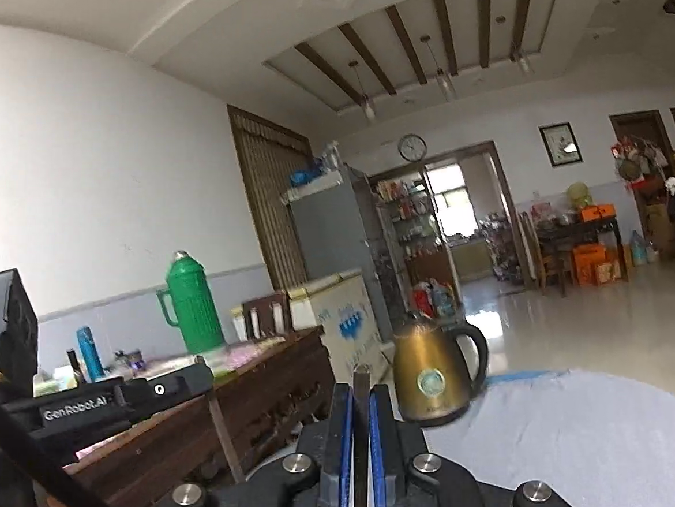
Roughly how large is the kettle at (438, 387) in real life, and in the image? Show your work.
Real size ≈ 19.7 cm
Opposite edges: (436, 424), (443, 327)
Apparent size = √((443 - 436)² + (424 - 327)²) = 97 px
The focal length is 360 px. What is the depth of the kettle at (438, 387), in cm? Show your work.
Depth = focal length · real size / apparent size = 360 · 19.7 / 97 = 73.1 cm
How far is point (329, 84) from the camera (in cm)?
303.2
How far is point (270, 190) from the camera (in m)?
2.921
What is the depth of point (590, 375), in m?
0.637
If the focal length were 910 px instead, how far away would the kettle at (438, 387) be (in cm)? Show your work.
Depth = focal length · real size / apparent size = 910 · 19.7 / 97 = 184.8 cm
